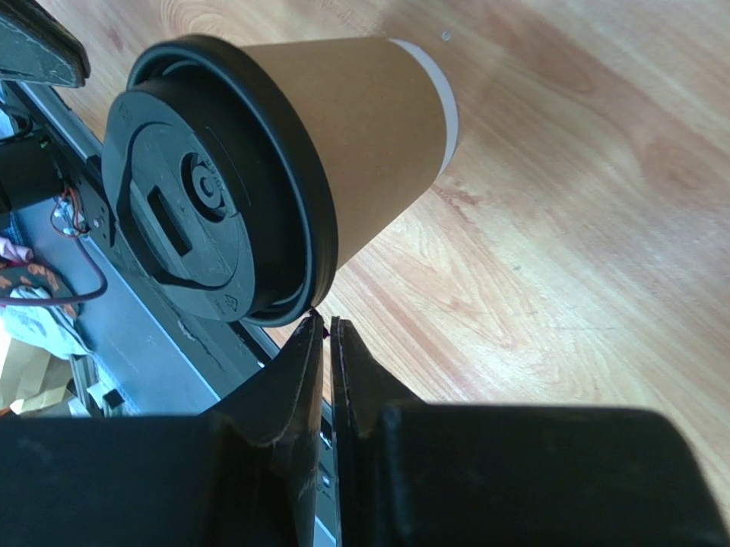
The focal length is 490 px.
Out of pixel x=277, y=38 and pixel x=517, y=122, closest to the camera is pixel x=517, y=122.
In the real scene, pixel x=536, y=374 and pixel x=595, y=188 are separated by 8.8 centimetres, point to point.
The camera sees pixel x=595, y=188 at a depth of 16.6 centimetres.
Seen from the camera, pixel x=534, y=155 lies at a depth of 17.4 centimetres.
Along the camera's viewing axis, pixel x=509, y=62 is 16.5 centimetres out.
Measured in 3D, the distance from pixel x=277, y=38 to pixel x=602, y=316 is 18.2 centimetres.
